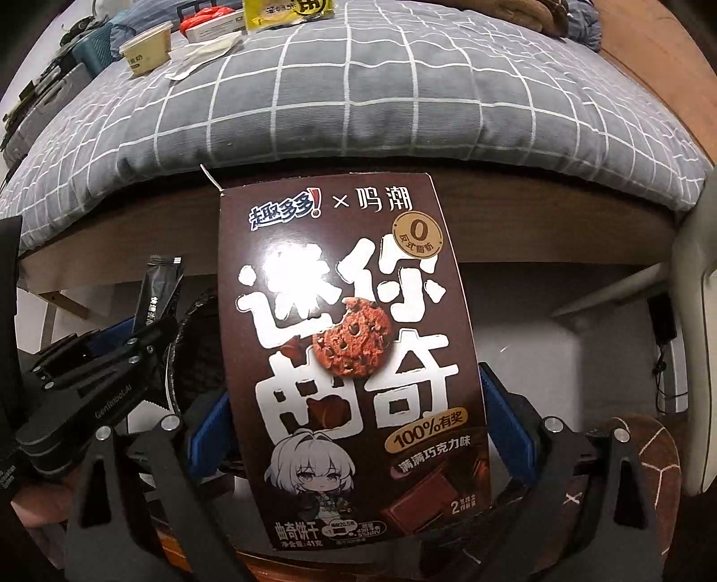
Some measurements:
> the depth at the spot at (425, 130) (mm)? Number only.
170
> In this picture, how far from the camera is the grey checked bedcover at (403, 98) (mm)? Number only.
160
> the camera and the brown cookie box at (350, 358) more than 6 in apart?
No
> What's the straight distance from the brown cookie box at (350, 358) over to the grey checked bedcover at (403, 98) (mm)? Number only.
177
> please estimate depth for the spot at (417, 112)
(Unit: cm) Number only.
16.4
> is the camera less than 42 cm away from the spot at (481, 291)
No
